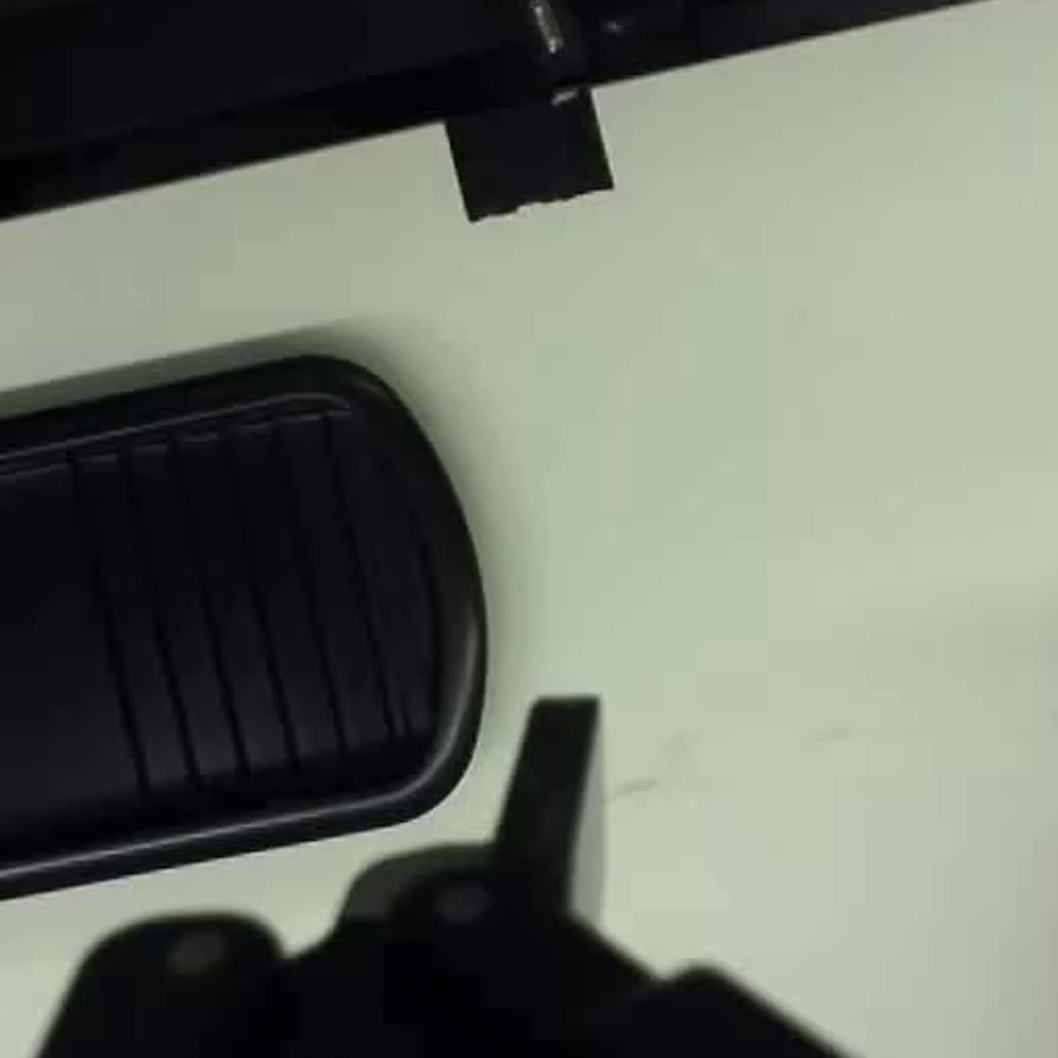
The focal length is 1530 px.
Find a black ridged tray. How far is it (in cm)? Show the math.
Location: (86, 642)
Edges: (44, 410), (140, 871)
Apparent span = √((140 - 44)² + (871 - 410)²) = 471 px
Real span ≈ 15.6 cm
Distance = focal length · real span / apparent span = 1530 · 15.6 / 471 = 50.7 cm
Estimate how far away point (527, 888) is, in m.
0.120
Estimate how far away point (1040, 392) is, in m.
0.504
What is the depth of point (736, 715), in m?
0.516
